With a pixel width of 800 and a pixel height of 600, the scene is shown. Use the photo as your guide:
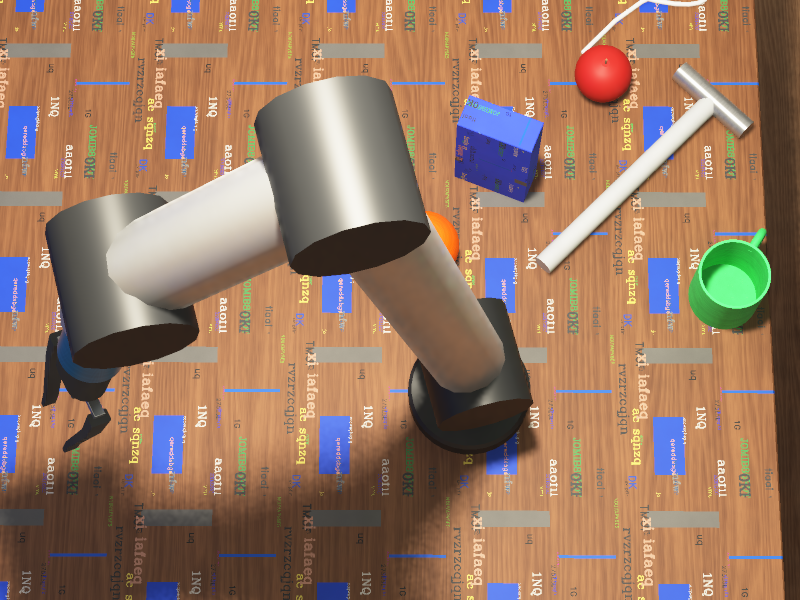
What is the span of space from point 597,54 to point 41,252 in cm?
70.2

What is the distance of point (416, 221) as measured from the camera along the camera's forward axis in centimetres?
138.3

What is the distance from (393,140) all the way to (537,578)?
2.922 feet

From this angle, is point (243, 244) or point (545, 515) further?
point (545, 515)

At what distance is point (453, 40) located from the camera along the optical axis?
2349 mm

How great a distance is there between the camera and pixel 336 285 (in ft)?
7.422

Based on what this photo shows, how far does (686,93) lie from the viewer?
7.631 ft

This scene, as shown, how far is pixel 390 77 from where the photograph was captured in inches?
91.96

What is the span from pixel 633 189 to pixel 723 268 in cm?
14.1

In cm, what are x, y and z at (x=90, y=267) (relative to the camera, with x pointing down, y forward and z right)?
(-2.6, 155.3, -25.1)

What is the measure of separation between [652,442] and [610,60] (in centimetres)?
45.5

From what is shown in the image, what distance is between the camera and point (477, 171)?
2250 millimetres

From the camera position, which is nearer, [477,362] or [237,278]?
[237,278]

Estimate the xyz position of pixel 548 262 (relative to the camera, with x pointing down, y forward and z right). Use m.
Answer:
(-0.044, 2.241, 0.174)

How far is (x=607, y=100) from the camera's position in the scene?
2.293 metres

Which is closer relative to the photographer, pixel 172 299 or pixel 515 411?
pixel 172 299

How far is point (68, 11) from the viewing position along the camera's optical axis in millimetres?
2365
